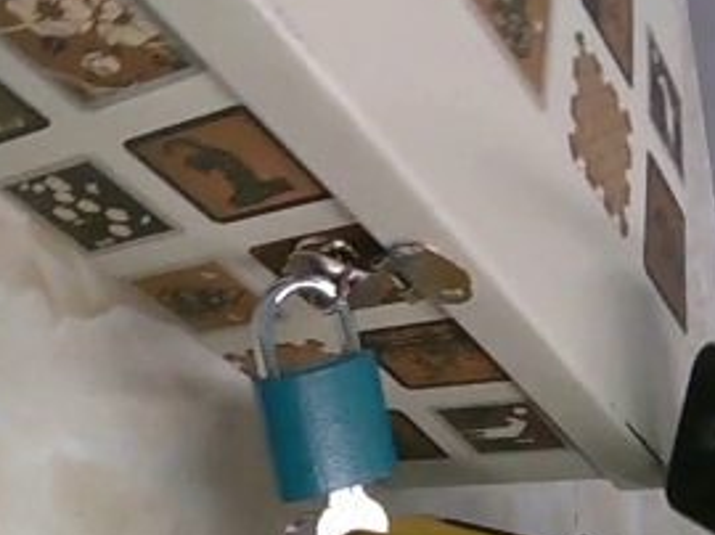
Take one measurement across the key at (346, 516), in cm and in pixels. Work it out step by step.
Physical size ≈ 1.3 cm
Opposite edges: (317, 526), (379, 505)
Apparent size = √((379 − 317)² + (526 − 505)²) = 65 px
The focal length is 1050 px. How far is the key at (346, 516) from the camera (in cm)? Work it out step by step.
Depth = focal length × physical size / apparent size = 1050 × 1.3 / 65 = 21.0 cm
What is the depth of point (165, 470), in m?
0.232
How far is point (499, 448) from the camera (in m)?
0.264
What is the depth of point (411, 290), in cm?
19.8
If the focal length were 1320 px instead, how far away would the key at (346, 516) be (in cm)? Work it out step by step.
Depth = focal length × physical size / apparent size = 1320 × 1.3 / 65 = 26.4 cm
